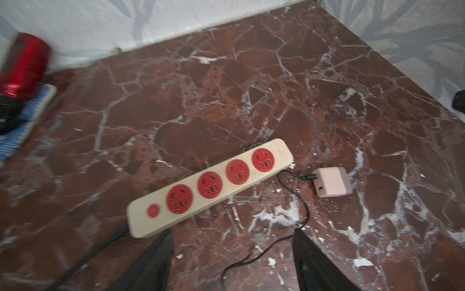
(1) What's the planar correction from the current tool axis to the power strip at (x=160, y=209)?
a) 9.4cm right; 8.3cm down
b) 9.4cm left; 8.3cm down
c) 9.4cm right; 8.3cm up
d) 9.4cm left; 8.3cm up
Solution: b)
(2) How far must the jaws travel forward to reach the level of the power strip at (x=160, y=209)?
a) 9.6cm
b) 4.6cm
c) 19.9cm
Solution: a)
